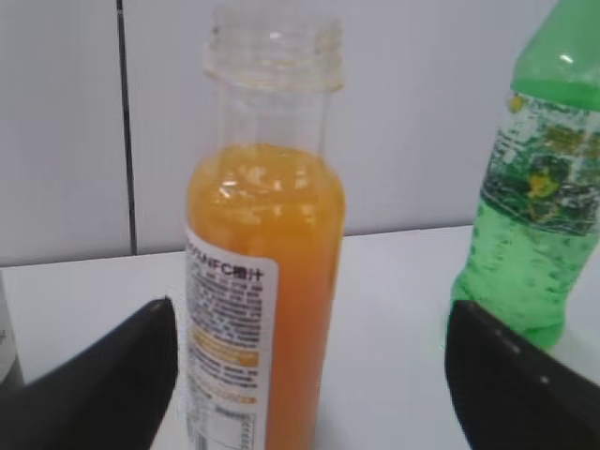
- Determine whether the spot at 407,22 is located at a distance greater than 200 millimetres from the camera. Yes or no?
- Yes
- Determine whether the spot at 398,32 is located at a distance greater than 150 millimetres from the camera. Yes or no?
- Yes
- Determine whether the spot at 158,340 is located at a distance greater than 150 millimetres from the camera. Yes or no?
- No
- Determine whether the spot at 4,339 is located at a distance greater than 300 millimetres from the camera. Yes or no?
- No
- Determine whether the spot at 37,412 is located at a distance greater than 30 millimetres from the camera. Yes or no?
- Yes
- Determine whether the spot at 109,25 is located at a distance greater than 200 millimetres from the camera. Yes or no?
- Yes
